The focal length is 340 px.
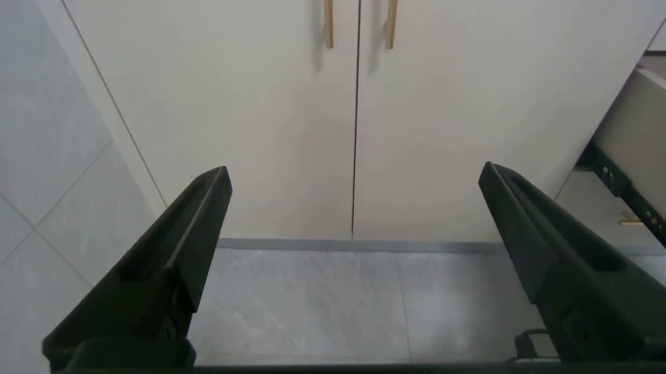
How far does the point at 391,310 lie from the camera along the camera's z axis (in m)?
0.761

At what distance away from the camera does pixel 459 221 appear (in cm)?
71.3

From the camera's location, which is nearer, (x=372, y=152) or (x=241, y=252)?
(x=372, y=152)

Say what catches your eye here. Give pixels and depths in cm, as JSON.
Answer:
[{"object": "double cabinet doors", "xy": [354, 114], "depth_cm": 53.7}]

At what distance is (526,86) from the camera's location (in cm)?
49.7

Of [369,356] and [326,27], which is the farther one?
[369,356]

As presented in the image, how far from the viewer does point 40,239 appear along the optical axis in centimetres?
47.9

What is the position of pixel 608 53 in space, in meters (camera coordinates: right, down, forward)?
(0.382, -0.190, 0.461)

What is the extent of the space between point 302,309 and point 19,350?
47.3cm

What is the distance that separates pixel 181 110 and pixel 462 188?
0.516 meters

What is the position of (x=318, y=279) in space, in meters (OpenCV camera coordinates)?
(-0.029, 0.214, 0.815)

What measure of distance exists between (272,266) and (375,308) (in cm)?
26.9

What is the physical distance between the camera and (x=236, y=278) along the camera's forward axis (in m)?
0.816

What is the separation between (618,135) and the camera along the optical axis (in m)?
0.527

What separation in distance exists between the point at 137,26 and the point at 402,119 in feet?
1.312

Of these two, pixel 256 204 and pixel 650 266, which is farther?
pixel 650 266

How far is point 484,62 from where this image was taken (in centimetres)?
47.4

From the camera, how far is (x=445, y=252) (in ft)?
2.856
